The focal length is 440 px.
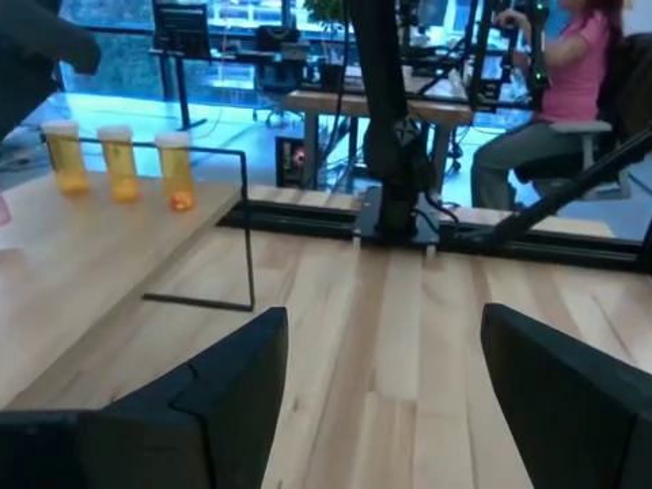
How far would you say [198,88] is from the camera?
436.0 centimetres

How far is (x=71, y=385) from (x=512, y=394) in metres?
0.423

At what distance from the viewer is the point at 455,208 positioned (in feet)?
2.546

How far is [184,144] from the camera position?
363mm

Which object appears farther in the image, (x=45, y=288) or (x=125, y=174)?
(x=125, y=174)

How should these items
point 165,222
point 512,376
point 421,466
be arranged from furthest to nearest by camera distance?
point 165,222 > point 421,466 > point 512,376

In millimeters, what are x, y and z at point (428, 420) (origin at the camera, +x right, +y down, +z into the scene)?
(88, 151, 372)

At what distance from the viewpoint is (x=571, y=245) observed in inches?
25.15

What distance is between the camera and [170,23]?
4.178 m

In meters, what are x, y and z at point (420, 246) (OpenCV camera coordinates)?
(0.137, 0.003, 0.633)

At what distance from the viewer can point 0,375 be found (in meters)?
0.207

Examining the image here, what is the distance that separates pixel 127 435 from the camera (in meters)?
0.043

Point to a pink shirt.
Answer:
(572, 75)

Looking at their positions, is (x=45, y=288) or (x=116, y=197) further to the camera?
(x=116, y=197)

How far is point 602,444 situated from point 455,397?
0.359 m

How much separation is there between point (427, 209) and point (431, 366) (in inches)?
13.20

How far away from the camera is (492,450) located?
1.131 feet

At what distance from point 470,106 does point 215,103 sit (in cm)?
318.3
